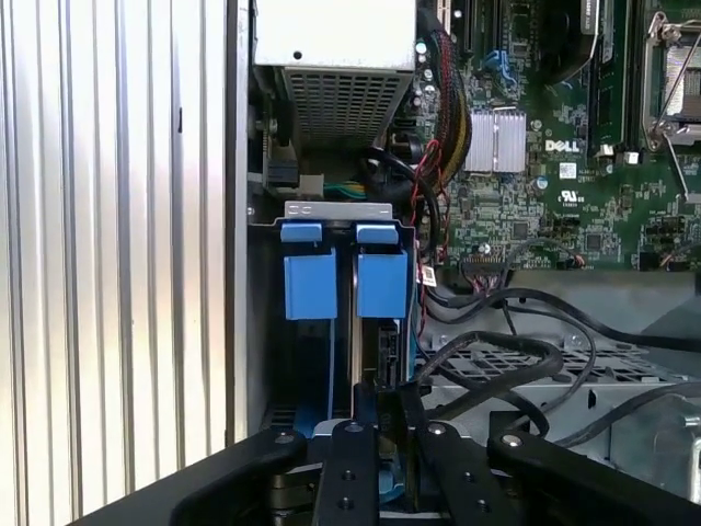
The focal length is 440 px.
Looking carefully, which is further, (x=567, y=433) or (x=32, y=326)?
(x=32, y=326)

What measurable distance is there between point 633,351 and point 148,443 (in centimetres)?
36.7

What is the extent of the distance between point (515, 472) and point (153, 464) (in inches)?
12.47

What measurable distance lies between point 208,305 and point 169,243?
5.4cm

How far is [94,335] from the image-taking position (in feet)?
1.052

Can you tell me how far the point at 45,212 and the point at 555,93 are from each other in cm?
38.4

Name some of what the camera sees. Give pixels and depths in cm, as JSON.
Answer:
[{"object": "disk", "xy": [380, 284], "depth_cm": 17.9}]

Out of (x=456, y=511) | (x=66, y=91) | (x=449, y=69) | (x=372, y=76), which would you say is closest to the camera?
(x=456, y=511)

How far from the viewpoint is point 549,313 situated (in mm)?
334

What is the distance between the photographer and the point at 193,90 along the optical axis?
0.321 metres

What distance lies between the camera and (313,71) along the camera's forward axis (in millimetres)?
168

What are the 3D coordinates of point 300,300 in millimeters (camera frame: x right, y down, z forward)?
(-20, 13, 177)

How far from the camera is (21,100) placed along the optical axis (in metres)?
0.309

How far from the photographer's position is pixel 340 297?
0.189 metres

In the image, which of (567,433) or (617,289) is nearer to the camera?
(567,433)

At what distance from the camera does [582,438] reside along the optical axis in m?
0.241

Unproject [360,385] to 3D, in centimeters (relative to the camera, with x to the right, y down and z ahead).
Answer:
(0.5, 4.9, 18.4)

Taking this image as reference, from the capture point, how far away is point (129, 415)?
0.325 m
